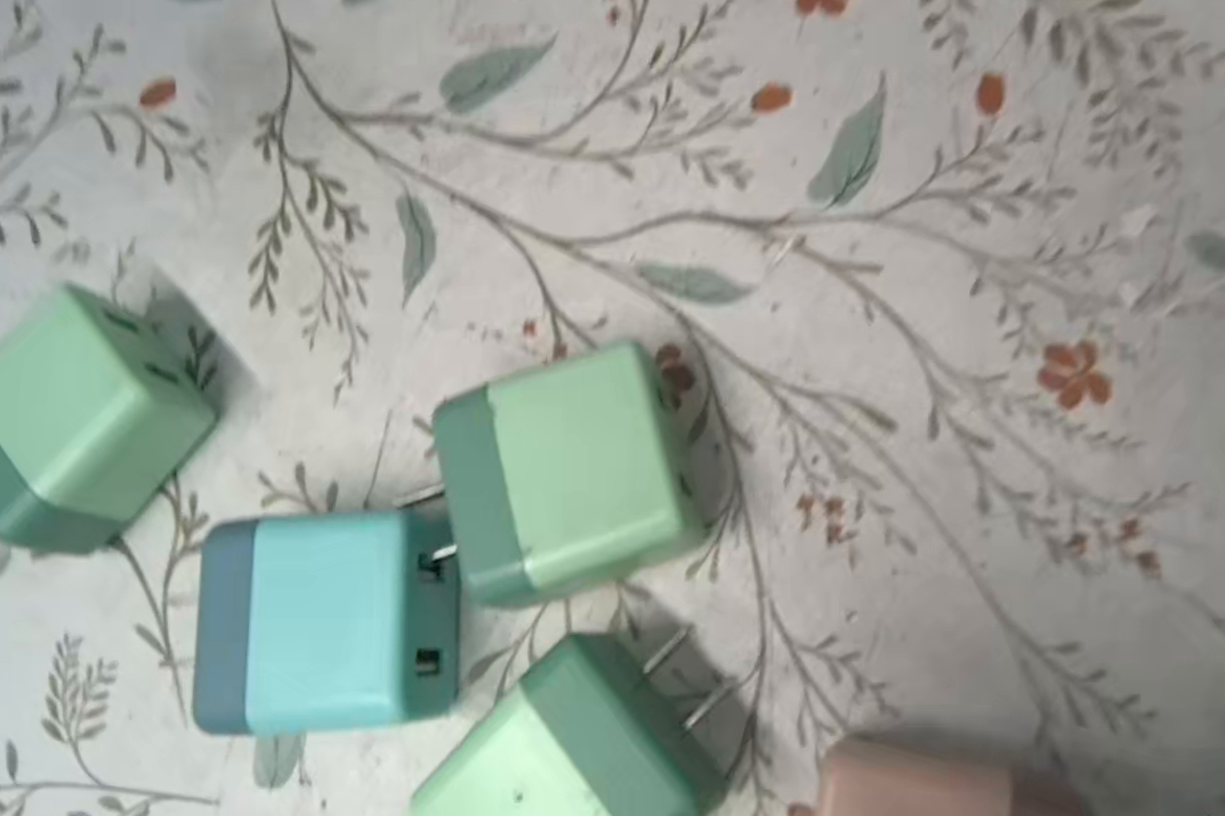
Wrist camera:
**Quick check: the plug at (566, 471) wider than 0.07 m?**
no

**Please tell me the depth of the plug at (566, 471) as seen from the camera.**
17.3 cm or so.

